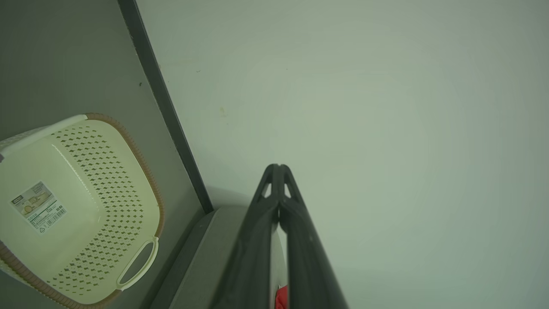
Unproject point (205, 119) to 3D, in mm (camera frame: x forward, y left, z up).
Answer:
(643, 217, 140)

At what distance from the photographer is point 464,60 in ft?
1.558

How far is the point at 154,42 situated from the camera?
539mm

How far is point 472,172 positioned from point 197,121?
0.822m

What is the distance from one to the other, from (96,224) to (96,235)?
0.080ft

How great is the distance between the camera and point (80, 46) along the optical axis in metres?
0.425

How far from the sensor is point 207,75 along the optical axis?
0.575 metres

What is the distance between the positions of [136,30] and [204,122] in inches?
11.38

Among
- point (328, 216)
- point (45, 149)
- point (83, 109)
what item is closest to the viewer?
point (45, 149)

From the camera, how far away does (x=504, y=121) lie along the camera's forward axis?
0.487 meters

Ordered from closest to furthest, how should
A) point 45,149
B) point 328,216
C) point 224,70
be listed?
point 45,149 < point 224,70 < point 328,216

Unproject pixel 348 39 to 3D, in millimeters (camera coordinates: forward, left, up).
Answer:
(494, -177, 302)

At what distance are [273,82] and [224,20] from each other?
190 mm

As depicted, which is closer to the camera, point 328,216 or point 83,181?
point 83,181

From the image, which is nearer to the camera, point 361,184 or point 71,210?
point 71,210

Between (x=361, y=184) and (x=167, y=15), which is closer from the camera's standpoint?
(x=167, y=15)

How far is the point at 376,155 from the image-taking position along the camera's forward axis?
24.28 inches

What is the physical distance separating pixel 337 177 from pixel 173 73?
22.94 inches

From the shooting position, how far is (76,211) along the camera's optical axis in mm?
414

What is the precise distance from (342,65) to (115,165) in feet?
1.828

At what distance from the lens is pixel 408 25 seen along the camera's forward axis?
46.0cm

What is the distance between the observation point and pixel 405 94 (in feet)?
1.724

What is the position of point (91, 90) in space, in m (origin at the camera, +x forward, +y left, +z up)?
(0.451, 0.418, 0.167)
